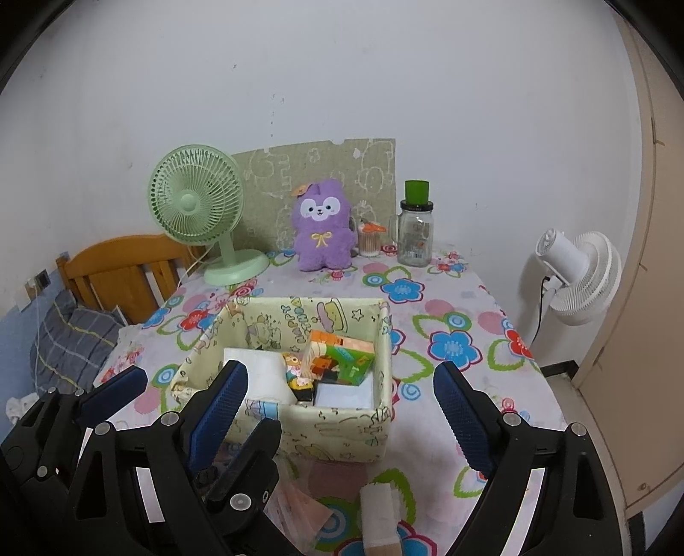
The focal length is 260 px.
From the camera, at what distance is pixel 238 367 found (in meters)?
0.11

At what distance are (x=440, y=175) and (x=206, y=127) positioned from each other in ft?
2.12

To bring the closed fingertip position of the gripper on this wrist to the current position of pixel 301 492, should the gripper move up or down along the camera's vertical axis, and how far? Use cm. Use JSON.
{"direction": "down", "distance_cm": 15.1}

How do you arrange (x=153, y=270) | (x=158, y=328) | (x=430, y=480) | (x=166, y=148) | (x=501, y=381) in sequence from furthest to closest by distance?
(x=153, y=270), (x=166, y=148), (x=158, y=328), (x=501, y=381), (x=430, y=480)

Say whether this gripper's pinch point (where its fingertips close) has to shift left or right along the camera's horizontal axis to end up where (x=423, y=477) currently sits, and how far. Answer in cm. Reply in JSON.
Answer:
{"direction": "right", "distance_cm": 8.2}

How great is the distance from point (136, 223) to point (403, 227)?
0.85 meters

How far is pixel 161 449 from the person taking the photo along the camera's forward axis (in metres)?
0.06

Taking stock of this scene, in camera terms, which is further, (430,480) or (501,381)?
(501,381)

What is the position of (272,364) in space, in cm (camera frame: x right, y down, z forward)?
(-7.4, 7.9, 27.7)

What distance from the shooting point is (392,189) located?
637 millimetres

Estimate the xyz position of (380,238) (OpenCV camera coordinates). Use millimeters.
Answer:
(106, -142, 671)

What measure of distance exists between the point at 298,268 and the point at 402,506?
1.759 ft

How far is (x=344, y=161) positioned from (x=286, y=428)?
607 millimetres

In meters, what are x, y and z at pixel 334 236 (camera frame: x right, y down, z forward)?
(-0.012, -0.125, 0.575)

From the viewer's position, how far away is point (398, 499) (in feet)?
0.61

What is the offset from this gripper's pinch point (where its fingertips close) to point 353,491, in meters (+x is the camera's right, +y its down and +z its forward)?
(0.012, 0.154, 0.072)

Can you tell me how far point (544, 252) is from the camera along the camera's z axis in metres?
0.54

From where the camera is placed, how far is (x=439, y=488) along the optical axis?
19.1 centimetres

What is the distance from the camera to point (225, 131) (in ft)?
1.83

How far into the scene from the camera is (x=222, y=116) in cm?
53.3

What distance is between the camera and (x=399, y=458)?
0.746 feet

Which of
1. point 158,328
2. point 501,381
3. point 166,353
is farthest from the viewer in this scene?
point 158,328

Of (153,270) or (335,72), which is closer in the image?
(335,72)

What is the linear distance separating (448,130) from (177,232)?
2.265 ft

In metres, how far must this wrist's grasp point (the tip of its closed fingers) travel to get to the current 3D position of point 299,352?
0.23

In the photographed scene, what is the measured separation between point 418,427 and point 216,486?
245 mm

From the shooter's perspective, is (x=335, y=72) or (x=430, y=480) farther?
(x=335, y=72)
